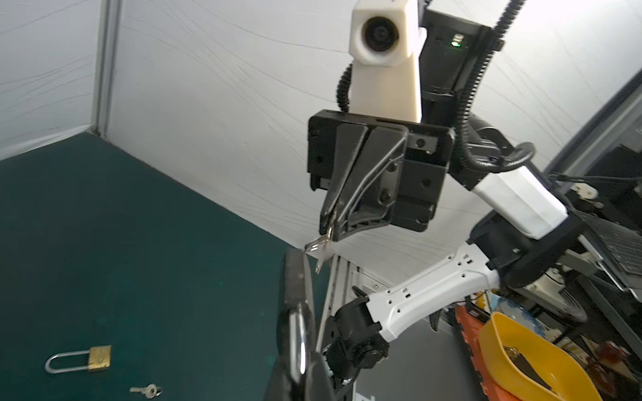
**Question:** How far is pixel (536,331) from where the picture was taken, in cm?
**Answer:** 84.6 centimeters.

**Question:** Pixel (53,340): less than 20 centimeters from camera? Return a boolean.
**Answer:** False

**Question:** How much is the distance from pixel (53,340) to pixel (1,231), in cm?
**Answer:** 22.3 centimeters.

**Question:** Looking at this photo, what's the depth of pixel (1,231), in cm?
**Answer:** 46.8 centimeters.

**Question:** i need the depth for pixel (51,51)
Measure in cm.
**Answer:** 58.8 centimeters.

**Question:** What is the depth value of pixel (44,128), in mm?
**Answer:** 654 millimeters.

